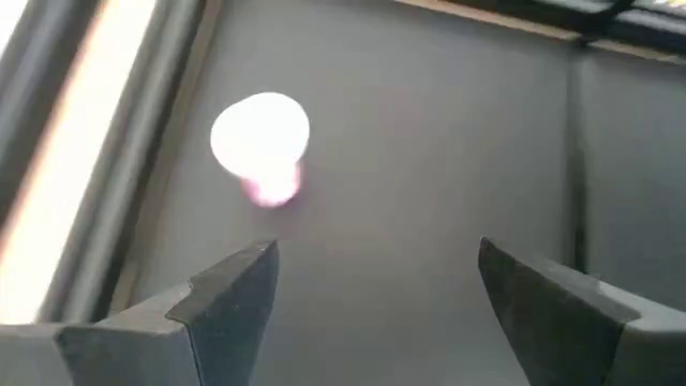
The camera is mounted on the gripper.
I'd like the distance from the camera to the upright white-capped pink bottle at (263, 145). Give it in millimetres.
111 millimetres.
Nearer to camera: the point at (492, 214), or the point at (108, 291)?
The point at (108, 291).
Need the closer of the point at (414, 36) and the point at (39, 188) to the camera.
The point at (39, 188).
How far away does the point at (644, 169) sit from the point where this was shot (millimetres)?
198 millimetres.
